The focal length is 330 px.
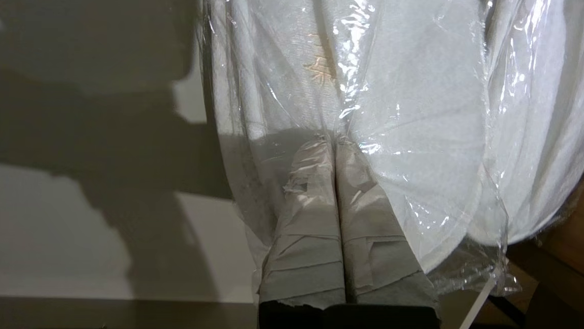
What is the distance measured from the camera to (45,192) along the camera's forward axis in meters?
0.315

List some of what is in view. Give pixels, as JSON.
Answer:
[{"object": "slippers", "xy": [424, 110]}]

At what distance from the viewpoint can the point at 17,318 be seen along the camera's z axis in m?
0.372

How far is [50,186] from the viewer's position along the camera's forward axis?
314 millimetres

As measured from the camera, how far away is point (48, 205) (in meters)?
0.322

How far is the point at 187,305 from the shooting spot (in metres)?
0.425

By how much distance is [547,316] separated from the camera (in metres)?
0.627

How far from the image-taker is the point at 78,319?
38.9 cm
